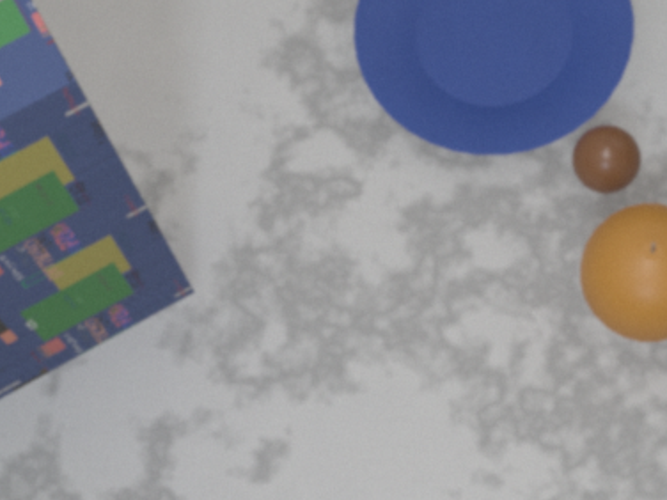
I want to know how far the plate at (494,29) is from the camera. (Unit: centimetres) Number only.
115.2

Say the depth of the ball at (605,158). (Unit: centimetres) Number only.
107.9

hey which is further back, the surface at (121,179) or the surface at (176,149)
surface at (176,149)

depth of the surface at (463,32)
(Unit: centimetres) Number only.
115.4

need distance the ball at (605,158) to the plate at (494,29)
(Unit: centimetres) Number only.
12.4

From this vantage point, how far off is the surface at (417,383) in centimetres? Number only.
108.6

